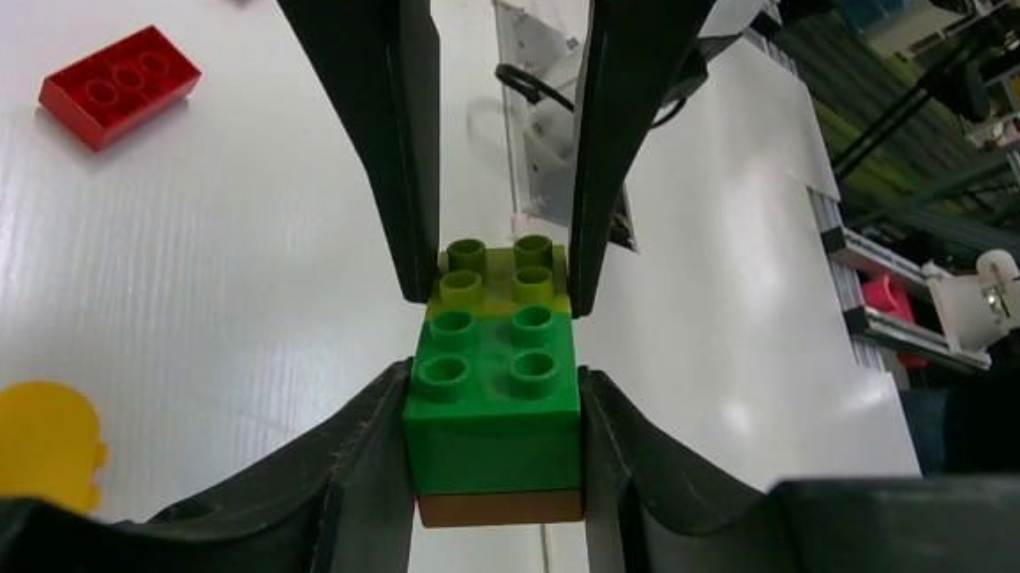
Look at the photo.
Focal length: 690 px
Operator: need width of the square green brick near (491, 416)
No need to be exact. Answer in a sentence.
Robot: It's about 3 cm across.
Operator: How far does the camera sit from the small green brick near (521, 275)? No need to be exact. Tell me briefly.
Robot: 15 cm or so.
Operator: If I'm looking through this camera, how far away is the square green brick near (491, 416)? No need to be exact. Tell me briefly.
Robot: 12 cm.
